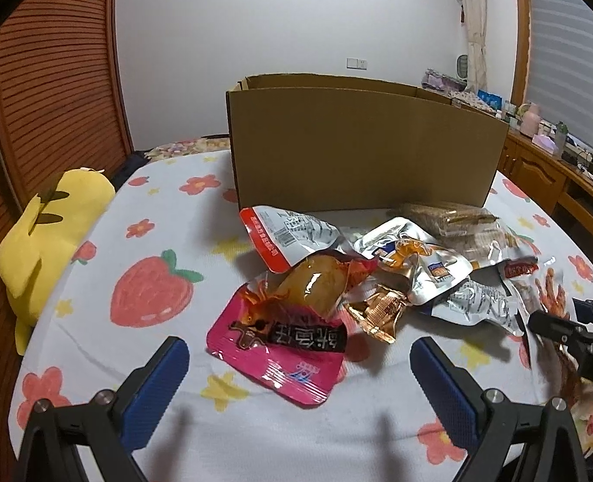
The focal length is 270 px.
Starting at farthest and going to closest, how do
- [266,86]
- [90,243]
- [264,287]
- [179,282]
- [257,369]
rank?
1. [266,86]
2. [90,243]
3. [179,282]
4. [264,287]
5. [257,369]

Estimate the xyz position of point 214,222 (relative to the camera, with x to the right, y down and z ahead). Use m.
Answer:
(-0.081, -0.019, 0.256)

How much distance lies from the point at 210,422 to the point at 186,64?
218.5 cm

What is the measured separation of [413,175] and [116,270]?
0.986 feet

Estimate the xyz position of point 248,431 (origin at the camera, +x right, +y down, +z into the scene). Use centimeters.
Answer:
(-2.6, 9.7, 11.0)

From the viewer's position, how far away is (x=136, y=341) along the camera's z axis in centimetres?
14.8

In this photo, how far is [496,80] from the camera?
1355 millimetres

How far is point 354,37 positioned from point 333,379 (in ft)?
7.471

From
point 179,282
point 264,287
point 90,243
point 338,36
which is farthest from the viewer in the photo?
point 338,36

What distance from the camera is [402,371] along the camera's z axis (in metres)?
0.136

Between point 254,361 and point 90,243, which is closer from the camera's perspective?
point 254,361

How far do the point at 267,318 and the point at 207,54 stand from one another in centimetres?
211.1

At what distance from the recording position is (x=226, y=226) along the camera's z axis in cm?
25.0

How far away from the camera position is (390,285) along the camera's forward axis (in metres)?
0.178

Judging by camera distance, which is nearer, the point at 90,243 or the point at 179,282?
the point at 179,282

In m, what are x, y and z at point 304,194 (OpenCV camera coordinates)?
(0.008, -0.045, 0.253)

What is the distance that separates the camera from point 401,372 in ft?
0.445

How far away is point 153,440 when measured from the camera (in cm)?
9.8

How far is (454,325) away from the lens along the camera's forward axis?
6.28 inches

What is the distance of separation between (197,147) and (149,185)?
0.980 meters

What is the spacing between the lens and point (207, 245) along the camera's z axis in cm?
22.7

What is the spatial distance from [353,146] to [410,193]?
8.8cm

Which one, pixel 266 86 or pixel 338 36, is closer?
pixel 266 86
